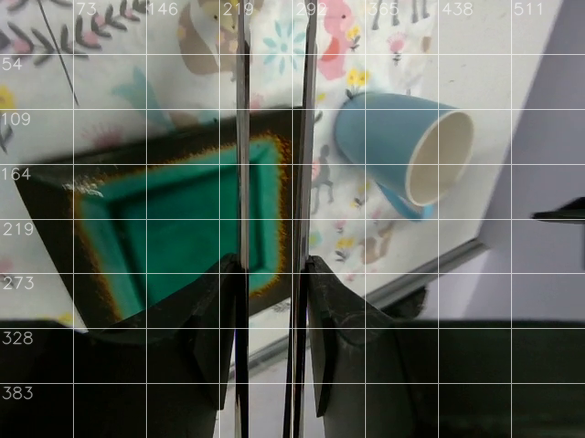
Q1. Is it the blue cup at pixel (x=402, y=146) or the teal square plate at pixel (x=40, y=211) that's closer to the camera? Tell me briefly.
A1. The teal square plate is closer to the camera.

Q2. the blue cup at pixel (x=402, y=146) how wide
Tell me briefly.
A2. 79 mm, roughly.

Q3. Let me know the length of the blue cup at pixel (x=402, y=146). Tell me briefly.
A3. It's about 122 mm long.

